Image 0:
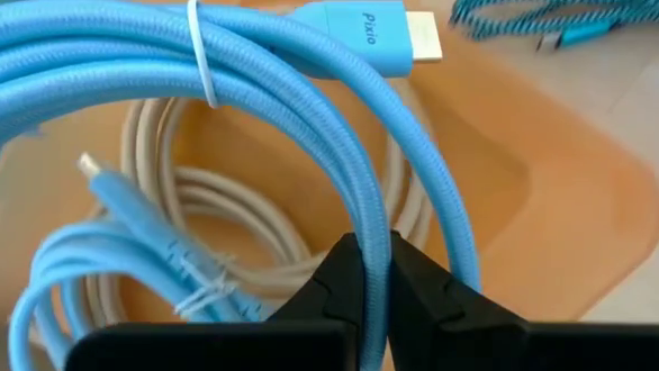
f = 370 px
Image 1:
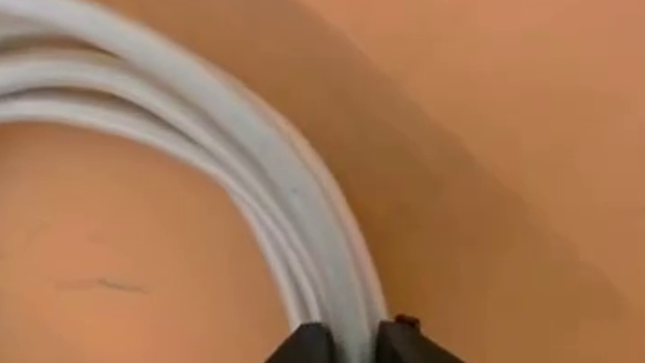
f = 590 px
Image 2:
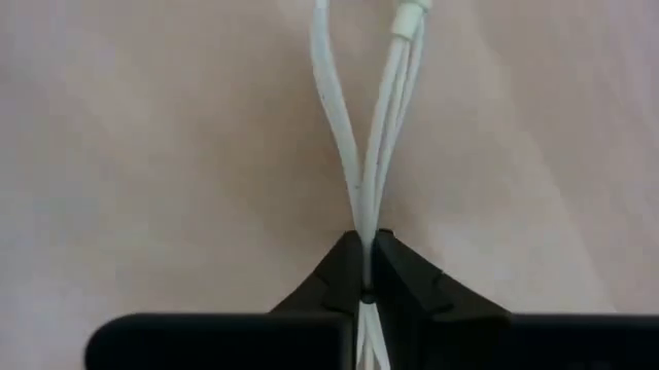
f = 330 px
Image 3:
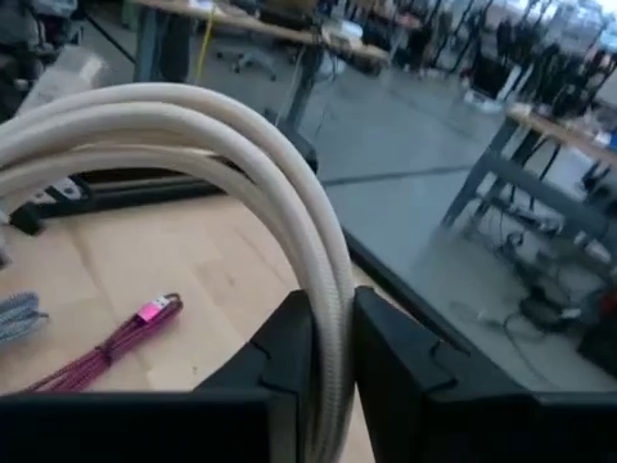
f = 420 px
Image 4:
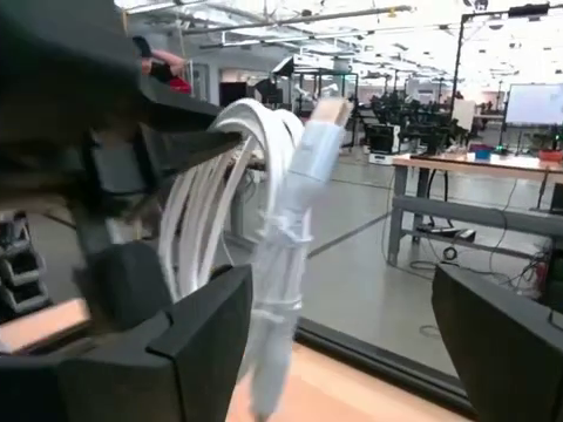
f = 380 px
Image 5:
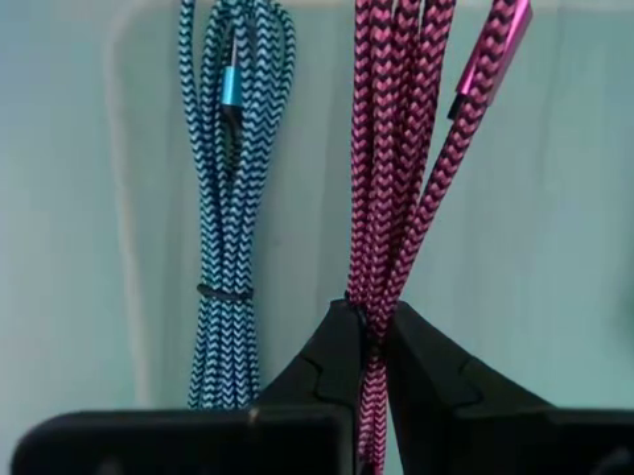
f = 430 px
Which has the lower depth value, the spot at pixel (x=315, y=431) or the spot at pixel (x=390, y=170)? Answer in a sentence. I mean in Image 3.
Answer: Between the spot at pixel (x=390, y=170) and the spot at pixel (x=315, y=431), the nearer to the camera turns out to be the spot at pixel (x=315, y=431).
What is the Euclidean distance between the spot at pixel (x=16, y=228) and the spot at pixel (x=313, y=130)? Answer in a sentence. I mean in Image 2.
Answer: The segment joining the spot at pixel (x=16, y=228) and the spot at pixel (x=313, y=130) has a length of 111 mm.
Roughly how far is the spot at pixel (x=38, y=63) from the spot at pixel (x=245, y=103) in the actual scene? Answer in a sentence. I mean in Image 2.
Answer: Going straight from the spot at pixel (x=38, y=63) to the spot at pixel (x=245, y=103) covers 64 mm.
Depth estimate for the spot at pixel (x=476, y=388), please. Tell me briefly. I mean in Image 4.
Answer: The spot at pixel (x=476, y=388) sits 80 mm from the camera.
